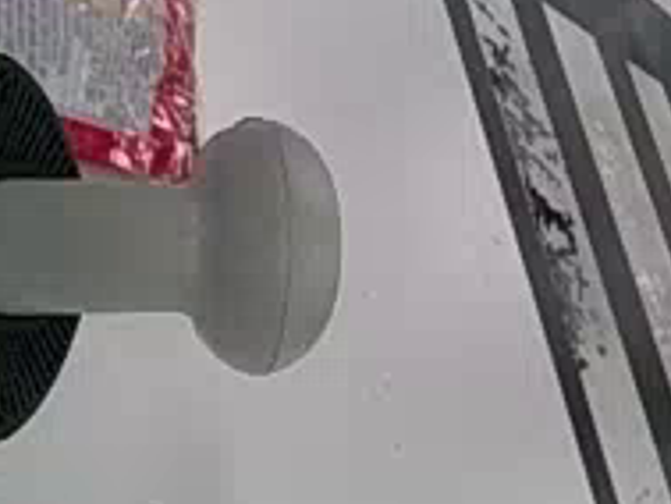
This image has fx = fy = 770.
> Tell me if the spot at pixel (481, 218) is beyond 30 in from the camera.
No
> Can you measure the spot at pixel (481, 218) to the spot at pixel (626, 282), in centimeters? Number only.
255.1
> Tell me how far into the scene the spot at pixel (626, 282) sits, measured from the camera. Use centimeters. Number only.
294.1
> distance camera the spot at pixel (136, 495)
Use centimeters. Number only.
30.3
